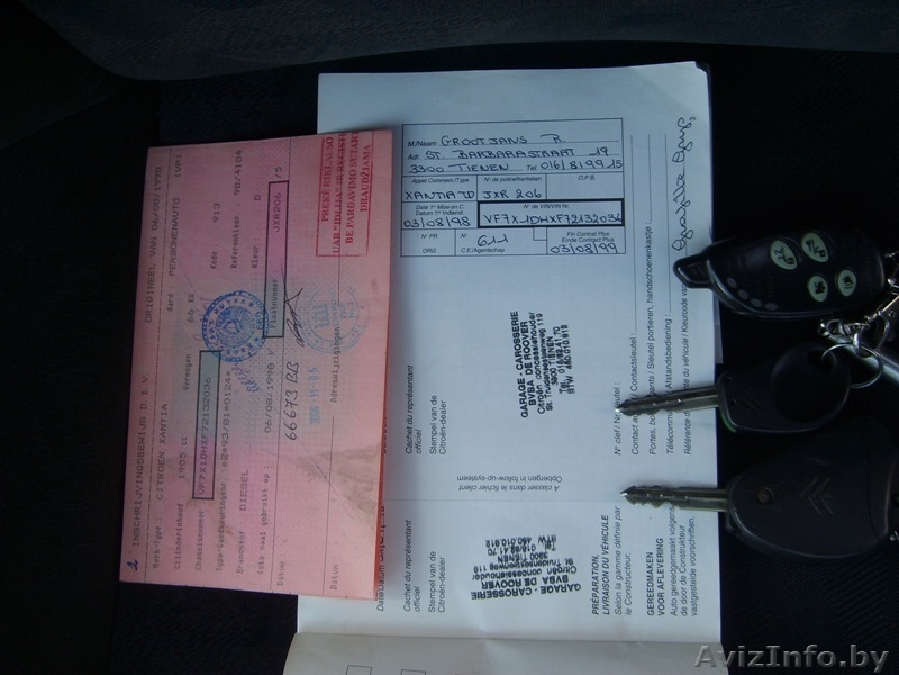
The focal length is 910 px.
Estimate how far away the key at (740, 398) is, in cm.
31.6
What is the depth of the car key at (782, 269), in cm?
31.6
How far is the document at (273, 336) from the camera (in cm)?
33.0
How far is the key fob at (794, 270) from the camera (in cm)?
31.6
